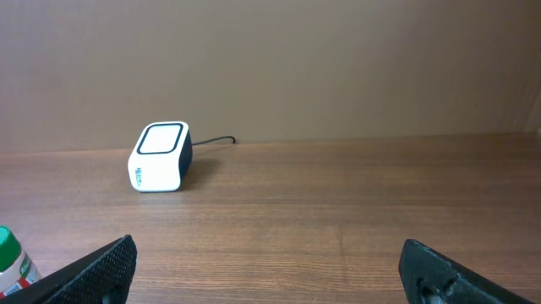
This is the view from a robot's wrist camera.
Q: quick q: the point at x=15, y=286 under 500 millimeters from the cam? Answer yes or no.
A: yes
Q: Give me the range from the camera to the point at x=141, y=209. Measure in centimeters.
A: approx. 43.2 centimeters
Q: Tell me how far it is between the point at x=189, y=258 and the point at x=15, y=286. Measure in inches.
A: approx. 6.4 inches
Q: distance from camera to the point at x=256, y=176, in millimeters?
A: approx. 501 millimeters
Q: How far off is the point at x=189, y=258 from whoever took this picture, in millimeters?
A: approx. 334 millimeters
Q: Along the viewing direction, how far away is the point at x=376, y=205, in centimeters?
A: approx. 40.3 centimeters
